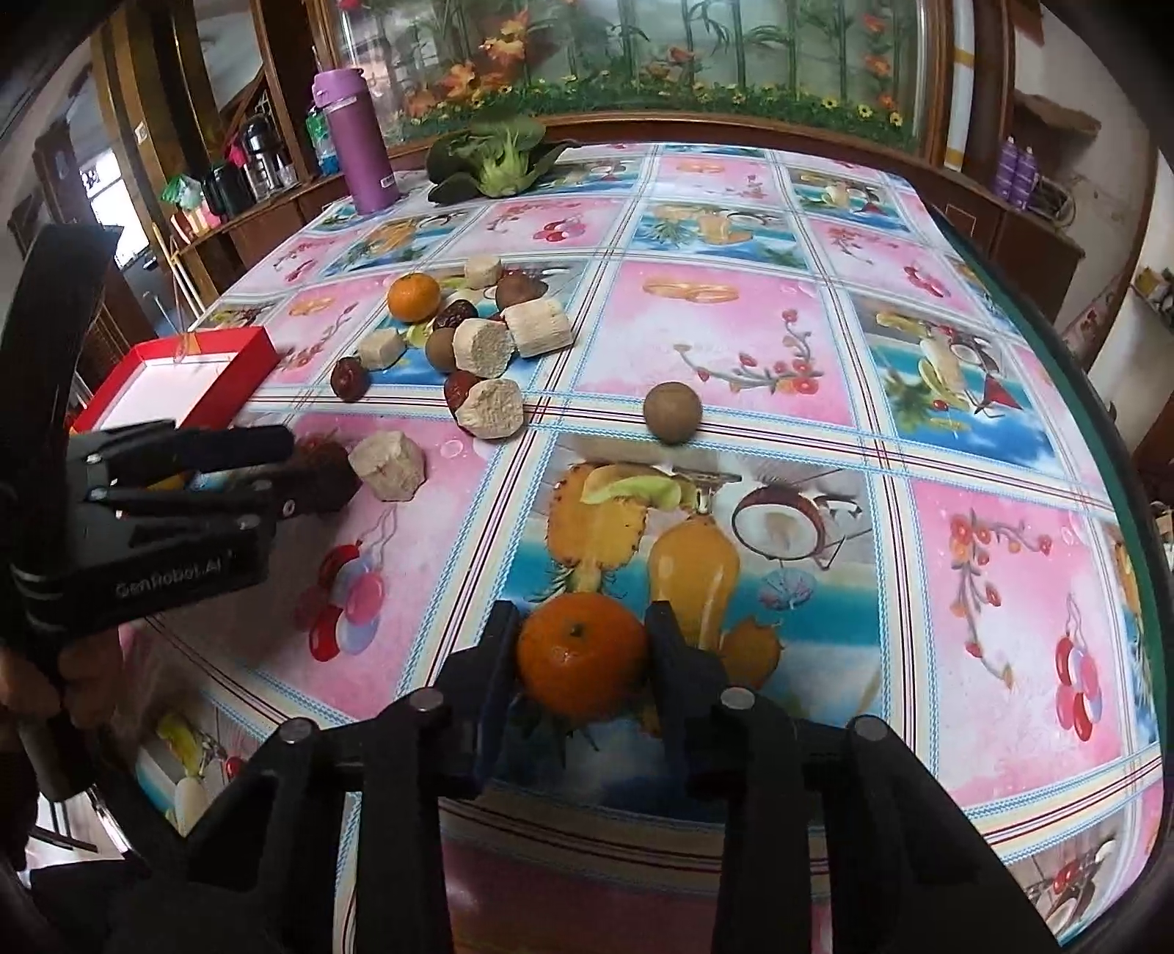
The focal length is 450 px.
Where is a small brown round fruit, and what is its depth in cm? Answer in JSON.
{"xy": [670, 405], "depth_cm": 15.5}
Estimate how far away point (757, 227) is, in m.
0.291
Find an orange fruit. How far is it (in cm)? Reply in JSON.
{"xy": [580, 647], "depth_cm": 9.5}
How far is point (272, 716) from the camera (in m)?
0.114
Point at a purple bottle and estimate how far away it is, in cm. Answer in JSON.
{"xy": [365, 153], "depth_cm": 39.0}
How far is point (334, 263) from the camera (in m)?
0.347
